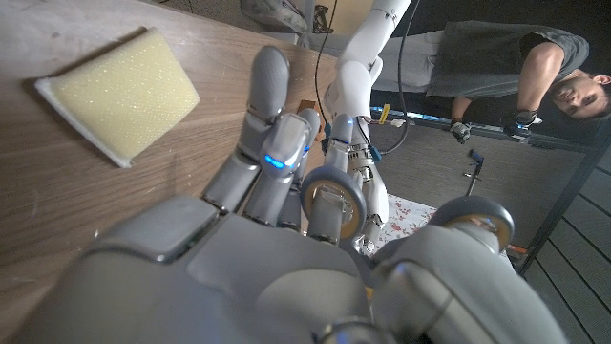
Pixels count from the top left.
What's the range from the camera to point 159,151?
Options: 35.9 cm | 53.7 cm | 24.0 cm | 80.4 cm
24.0 cm
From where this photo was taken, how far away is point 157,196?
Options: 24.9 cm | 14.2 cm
24.9 cm
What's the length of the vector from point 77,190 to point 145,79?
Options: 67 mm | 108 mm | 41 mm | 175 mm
108 mm
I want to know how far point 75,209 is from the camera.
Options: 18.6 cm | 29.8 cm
18.6 cm
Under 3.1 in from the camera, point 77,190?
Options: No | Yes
No
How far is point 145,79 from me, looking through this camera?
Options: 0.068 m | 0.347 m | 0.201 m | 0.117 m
0.201 m
